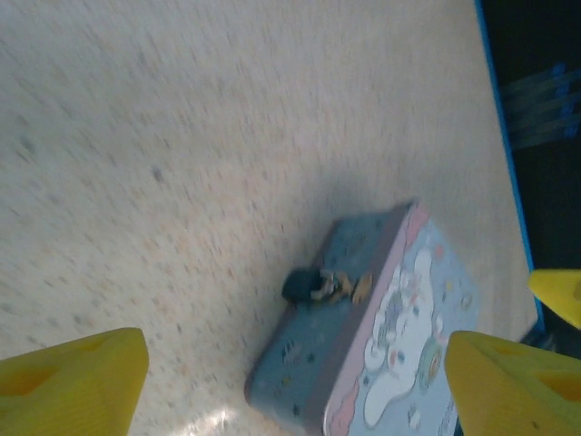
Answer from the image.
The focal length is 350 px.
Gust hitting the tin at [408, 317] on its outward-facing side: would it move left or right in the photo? left
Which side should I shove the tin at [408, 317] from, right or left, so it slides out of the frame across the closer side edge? left
